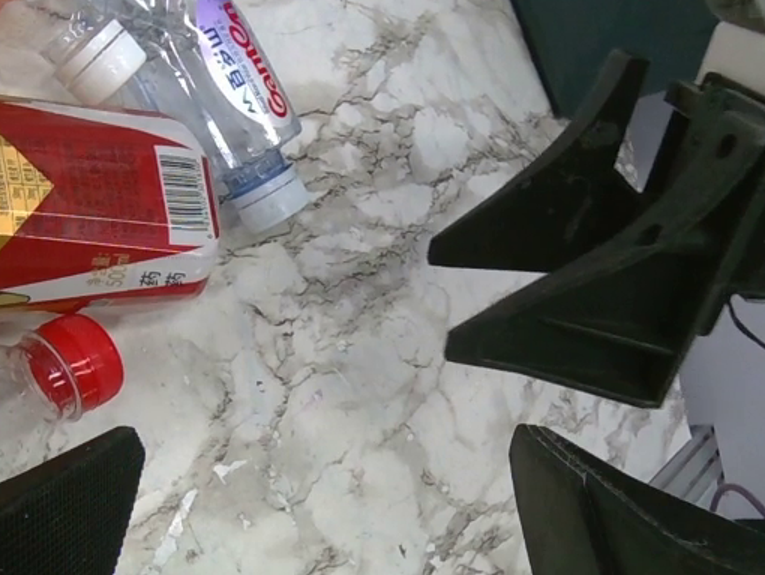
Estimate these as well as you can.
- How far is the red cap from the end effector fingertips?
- 10 cm
